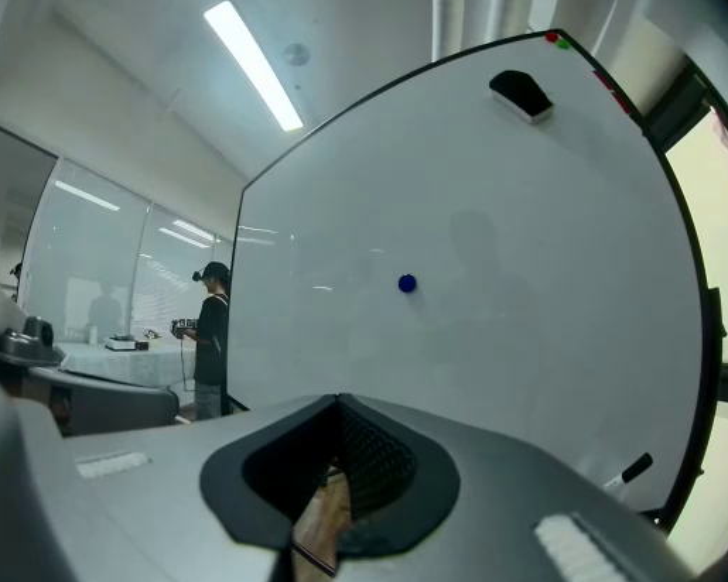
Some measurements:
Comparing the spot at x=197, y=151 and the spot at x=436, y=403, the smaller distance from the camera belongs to the spot at x=436, y=403.
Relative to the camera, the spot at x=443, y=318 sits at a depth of 0.324 m.
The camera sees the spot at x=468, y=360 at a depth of 0.296 m.
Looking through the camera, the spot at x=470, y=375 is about 0.292 m away.
